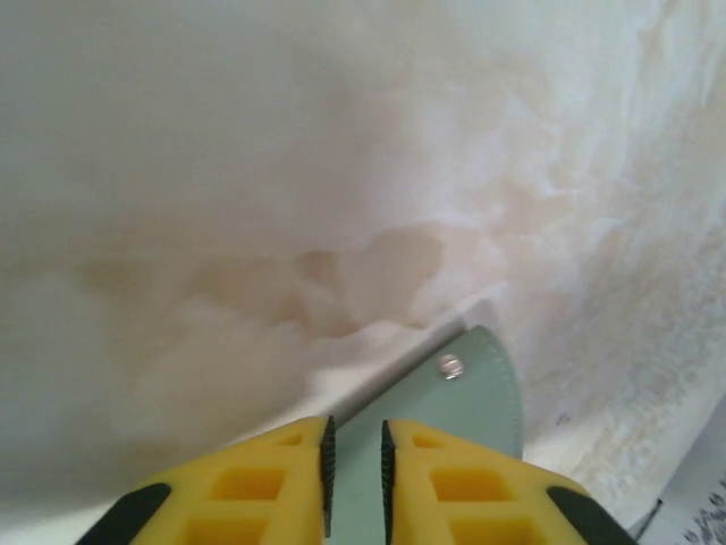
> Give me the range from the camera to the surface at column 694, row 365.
approximately 33.8cm
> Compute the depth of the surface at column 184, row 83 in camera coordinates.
approximately 6.1cm
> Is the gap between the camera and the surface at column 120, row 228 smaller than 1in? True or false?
false
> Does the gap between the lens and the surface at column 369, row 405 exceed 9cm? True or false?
true
